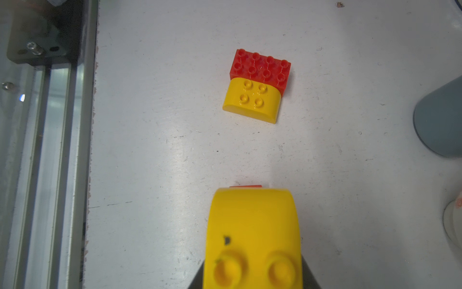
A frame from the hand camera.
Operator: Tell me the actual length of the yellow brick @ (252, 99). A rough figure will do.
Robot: 2 in.
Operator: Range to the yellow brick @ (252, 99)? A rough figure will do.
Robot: 7 in.
